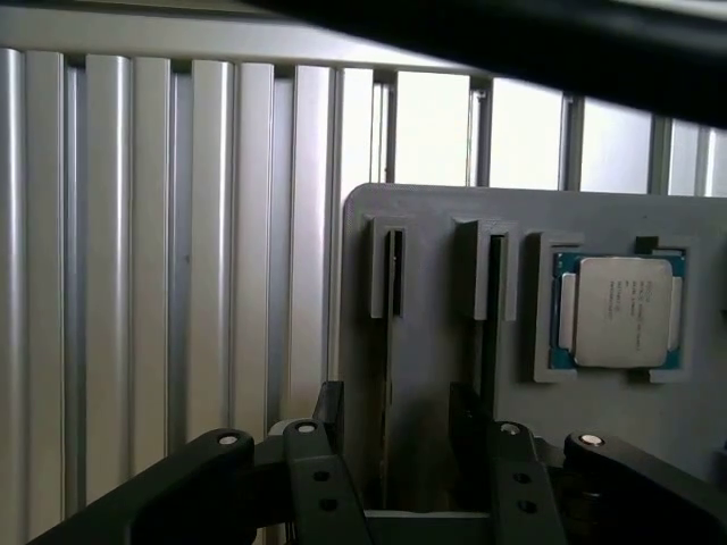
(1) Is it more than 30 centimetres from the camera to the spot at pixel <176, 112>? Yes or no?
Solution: No
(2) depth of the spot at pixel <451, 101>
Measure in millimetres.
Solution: Approximately 185 millimetres
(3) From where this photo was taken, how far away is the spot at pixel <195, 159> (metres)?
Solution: Approximately 0.179 metres
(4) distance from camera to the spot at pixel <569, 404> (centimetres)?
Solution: Approximately 18.5 centimetres
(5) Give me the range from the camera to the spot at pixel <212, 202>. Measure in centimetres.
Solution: Approximately 18.0 centimetres
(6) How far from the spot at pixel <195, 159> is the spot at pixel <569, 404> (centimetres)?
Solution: Approximately 18.3 centimetres
